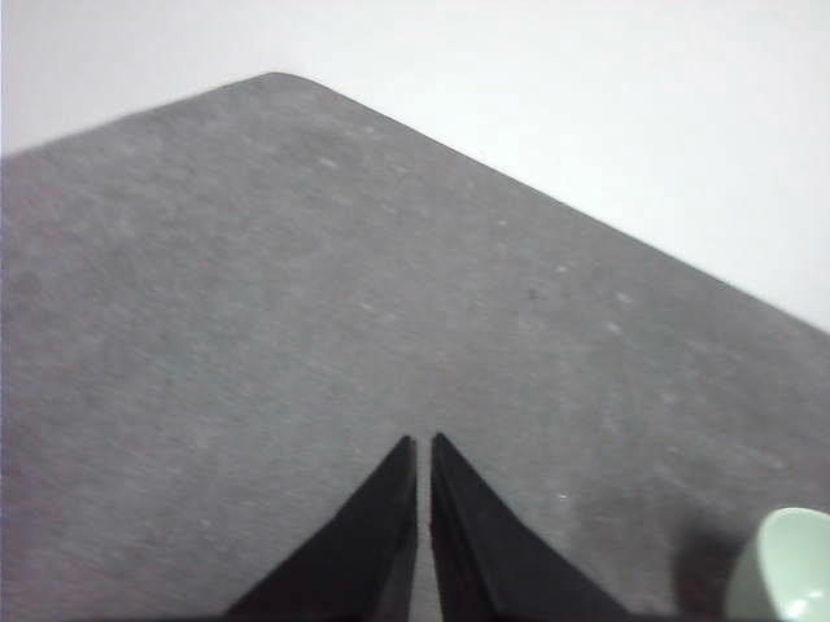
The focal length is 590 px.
Left/right offset of the green bowl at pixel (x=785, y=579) with respect to the end effector (cm)? Count right as positive. Answer: 17.6
How far does the TCP still need to travel forward to reach the level of the green bowl (cm)? Answer: 12.0
In the gripper frame, how far must I translate up or down so I'm aligned with the green bowl (cm)? Count up as positive. Answer: -15.4
